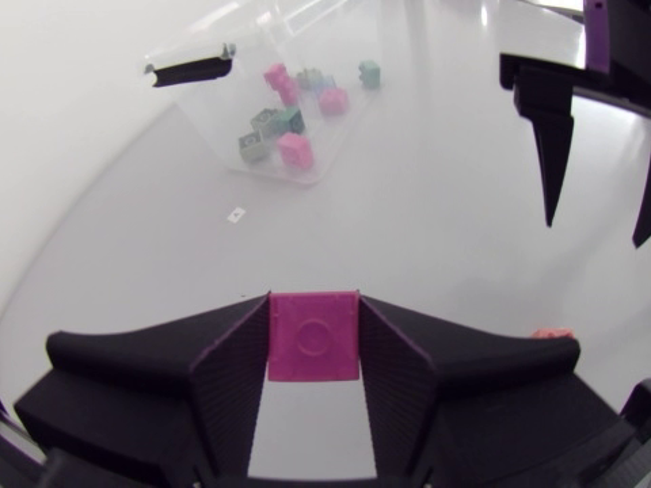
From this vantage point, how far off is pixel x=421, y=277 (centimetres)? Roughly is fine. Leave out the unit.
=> 24
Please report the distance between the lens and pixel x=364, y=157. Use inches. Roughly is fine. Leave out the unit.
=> 13
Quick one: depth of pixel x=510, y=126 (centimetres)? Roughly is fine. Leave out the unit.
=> 30
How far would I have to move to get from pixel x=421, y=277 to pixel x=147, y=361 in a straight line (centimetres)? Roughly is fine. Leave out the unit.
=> 22
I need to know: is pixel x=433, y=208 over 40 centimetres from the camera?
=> No
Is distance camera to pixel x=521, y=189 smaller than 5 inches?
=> No
